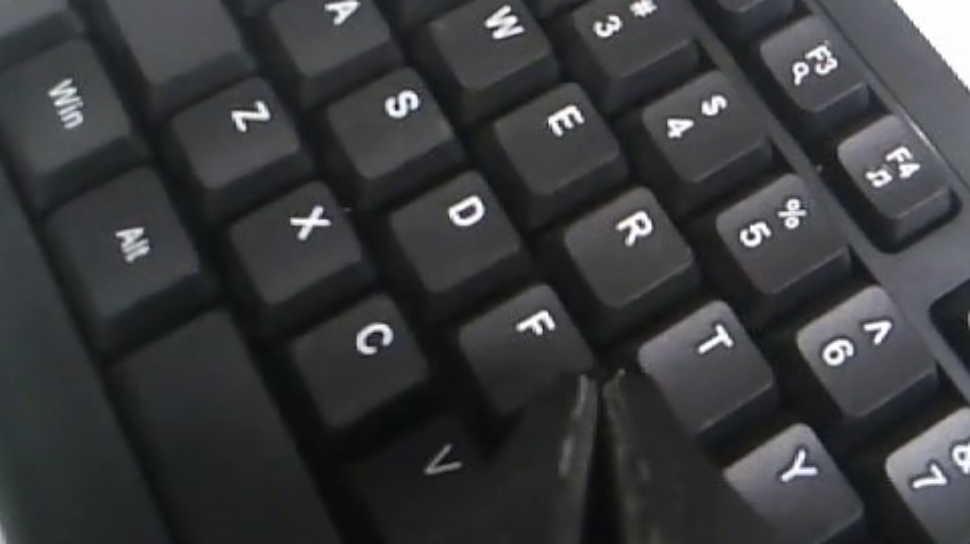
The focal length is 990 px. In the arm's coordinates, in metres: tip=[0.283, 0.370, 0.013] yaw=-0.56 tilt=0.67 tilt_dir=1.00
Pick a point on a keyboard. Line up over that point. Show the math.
Keyboard: at (448, 142)
Going straight down, the gripper lands at: (596, 499)
Gap right in the image ≈ -0.021 m
Gap up in the image ≈ 0.048 m
Image right, in the arm's axes = (cos(yaw), sin(yaw)) = (cos(-0.56), sin(-0.56)) = (0.847, -0.531)
Image up, in the arm's axes = (-sin(yaw), cos(yaw)) = (0.531, 0.847)
Move = gap right × image right + gap up × image up = -0.021 × (0.847, -0.531) + 0.048 × (0.531, 0.847) = (0.008, 0.052) m
New position = tip + move = (0.283, 0.370) + (0.008, 0.052) = (0.291, 0.422) m
Length of the move = √(0.008² + 0.052²) = 0.053 m
Already lined up (within 0.02 m)? 0.053 ≥ 0.02, so no
